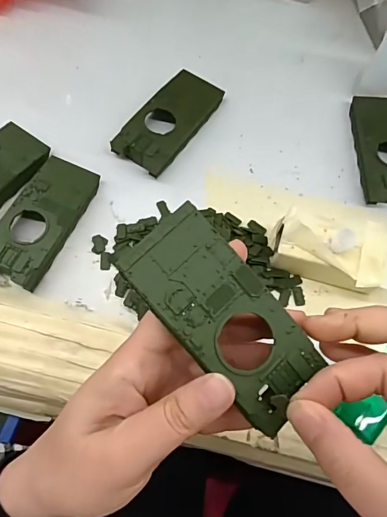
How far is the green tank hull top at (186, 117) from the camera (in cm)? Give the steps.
Opposite edges: (204, 80), (133, 162)
True size ≈ 9.2 cm
Size in pixels = √((204 - 133)² + (162 - 80)²) = 108 px
Focal length ≈ 410 px
Depth = focal length × true size / size in pixels = 410 × 9.2 / 108 = 34.9 cm
